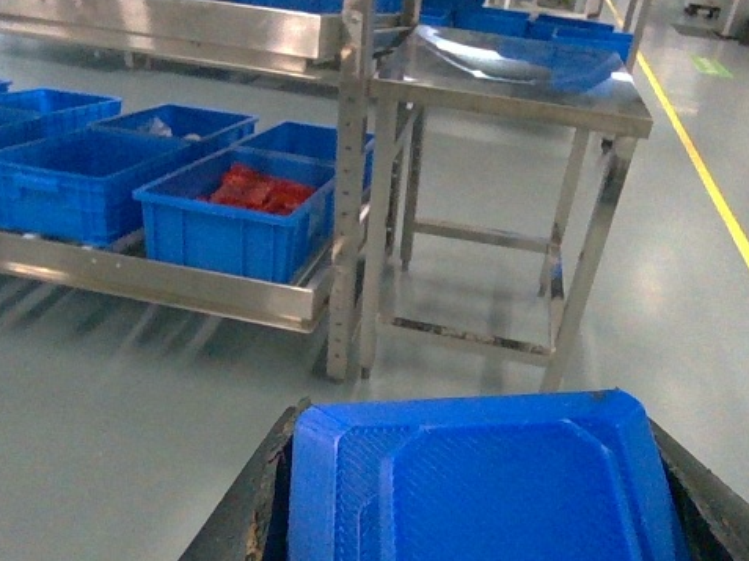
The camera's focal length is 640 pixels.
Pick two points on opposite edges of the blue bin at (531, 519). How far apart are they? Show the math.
Physical size ≈ 4.7 cm
Edges: (289, 519), (675, 519)
Size in the image = 675 - 289 = 386 px
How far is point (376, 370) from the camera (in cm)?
170.7
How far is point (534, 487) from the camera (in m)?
0.072
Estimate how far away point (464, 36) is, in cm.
170.7
